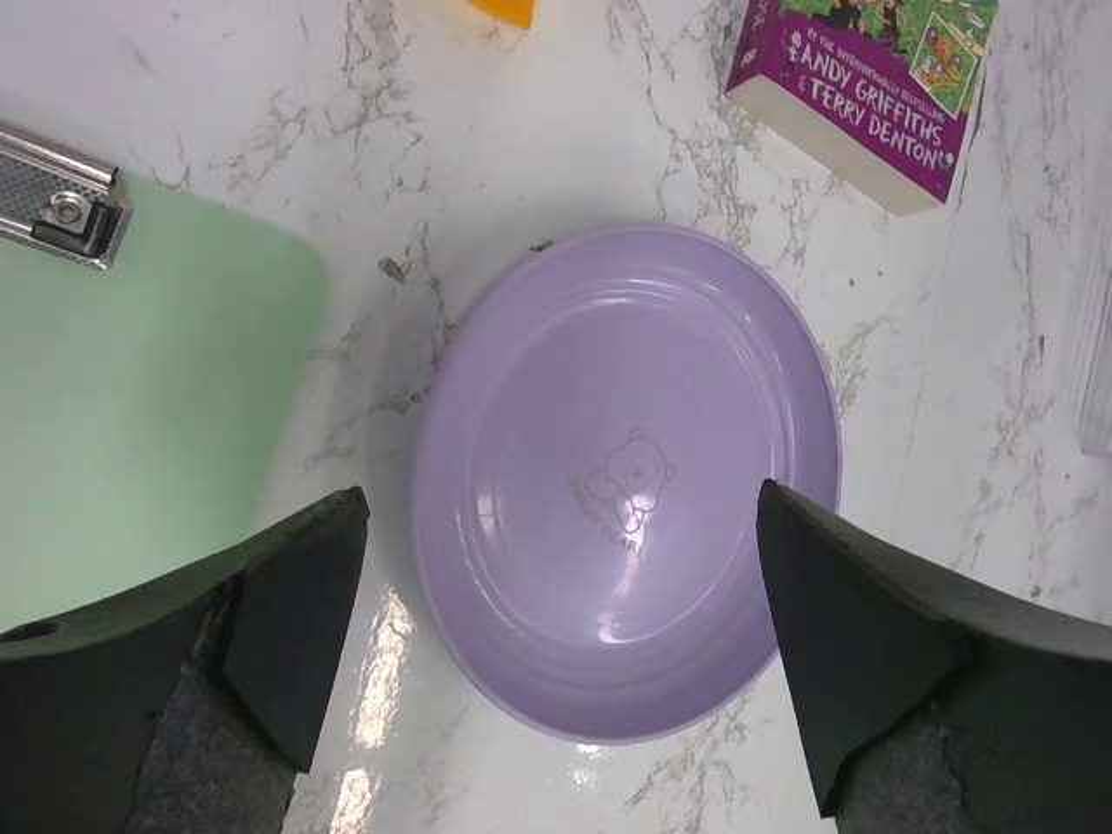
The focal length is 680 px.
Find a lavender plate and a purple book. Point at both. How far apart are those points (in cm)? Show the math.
Lavender plate: pixel (622, 391), depth ≈ 28.2 cm
Purple book: pixel (866, 82), depth ≈ 31.0 cm
Offset across the image ≈ 18.4 cm
Depth offset = 31.0 - 28.2 = 2.8 cm
Distance = sqrt(offset across the image^2 + depth offset^2) = sqrt(18.4^2 + 2.8^2) = 18.6 cm
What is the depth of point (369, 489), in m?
0.236
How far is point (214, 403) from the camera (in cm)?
21.0
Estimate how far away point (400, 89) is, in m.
0.235
